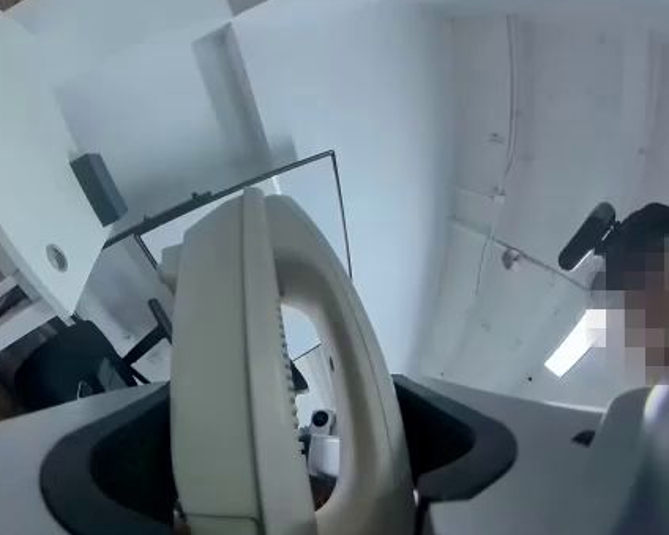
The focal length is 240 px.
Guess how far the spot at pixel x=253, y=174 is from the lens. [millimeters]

1115 millimeters

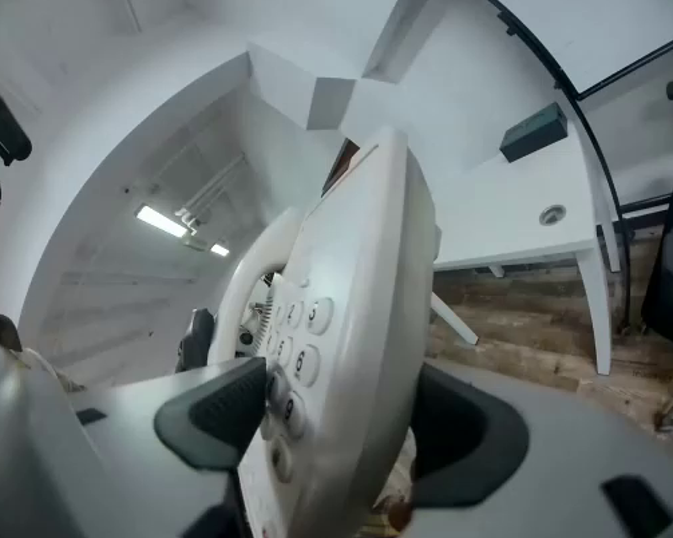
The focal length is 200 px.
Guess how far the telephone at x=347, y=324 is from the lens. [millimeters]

74 millimeters

